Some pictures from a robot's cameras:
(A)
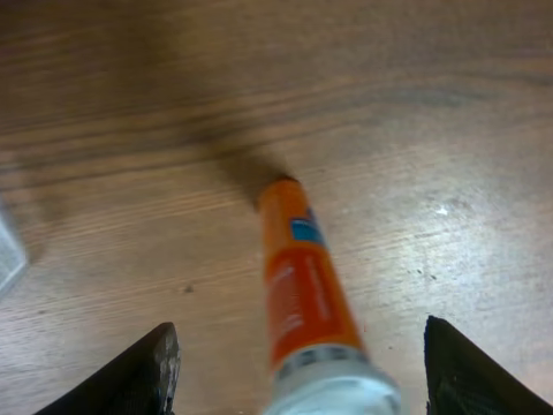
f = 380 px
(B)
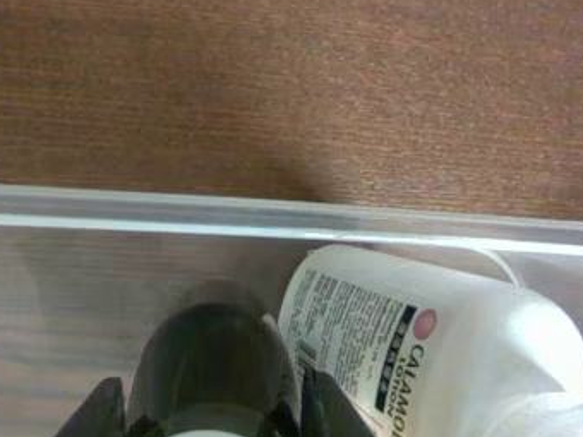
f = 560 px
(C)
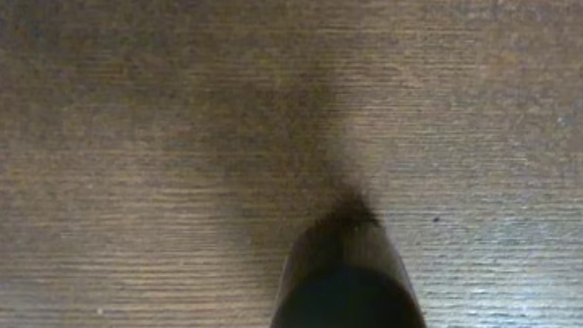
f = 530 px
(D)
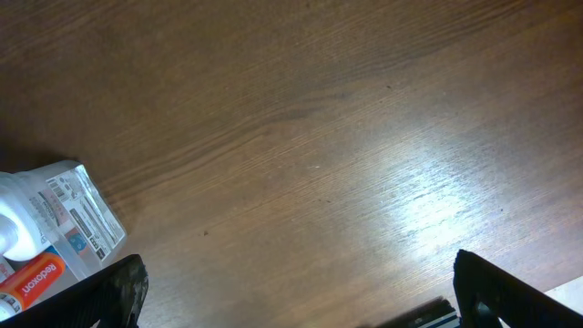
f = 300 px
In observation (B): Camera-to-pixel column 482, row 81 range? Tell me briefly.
The camera depth at pixel column 482, row 81 is 21.9 cm.
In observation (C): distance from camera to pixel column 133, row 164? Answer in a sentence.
The camera is separated from pixel column 133, row 164 by 15.8 cm.
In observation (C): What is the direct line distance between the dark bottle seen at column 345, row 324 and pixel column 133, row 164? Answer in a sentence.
Measured in 3D, the distance from the dark bottle seen at column 345, row 324 to pixel column 133, row 164 is 8.9 cm.
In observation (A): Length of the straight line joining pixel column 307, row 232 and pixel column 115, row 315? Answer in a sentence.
Pixel column 307, row 232 and pixel column 115, row 315 sit about 15.0 cm from each other.
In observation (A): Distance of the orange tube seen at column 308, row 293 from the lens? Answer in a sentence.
The range from the camera to the orange tube seen at column 308, row 293 is 11.0 cm.
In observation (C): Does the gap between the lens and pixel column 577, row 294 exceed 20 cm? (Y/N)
N
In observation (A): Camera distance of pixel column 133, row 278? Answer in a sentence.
The distance from the camera to pixel column 133, row 278 comes out to 22.2 cm.
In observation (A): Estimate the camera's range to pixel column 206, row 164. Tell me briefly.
Pixel column 206, row 164 is at a depth of 19.7 cm.
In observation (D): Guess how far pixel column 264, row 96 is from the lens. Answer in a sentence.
From the look of it, pixel column 264, row 96 is 31.8 cm from the camera.
